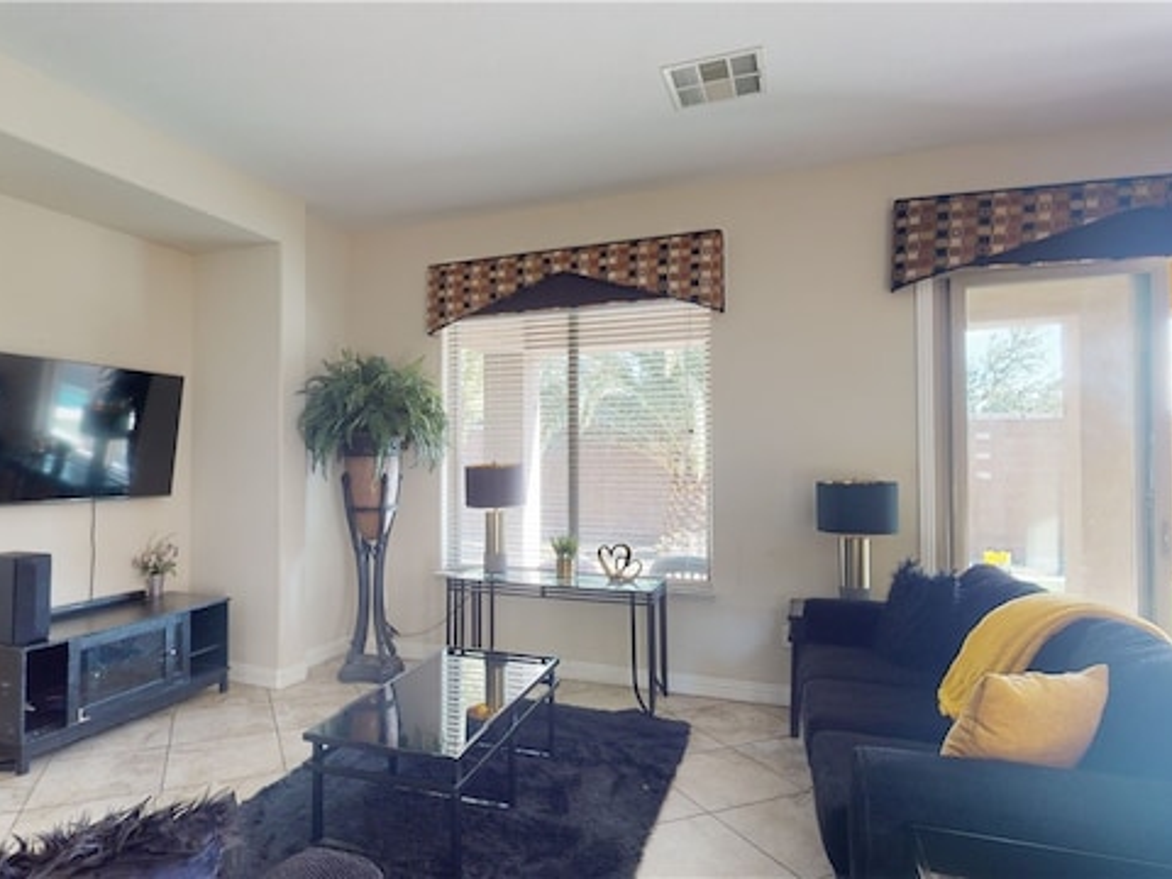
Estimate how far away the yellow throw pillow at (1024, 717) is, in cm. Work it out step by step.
Edges: (952, 722), (1101, 722)
True size ~ 33.9 cm
Size in the image = 1101 - 952 = 149 px
Focal length ~ 730 px
Distance from the camera = focal length * true size / size in the image = 730 * 33.9 / 149 = 166.1 cm
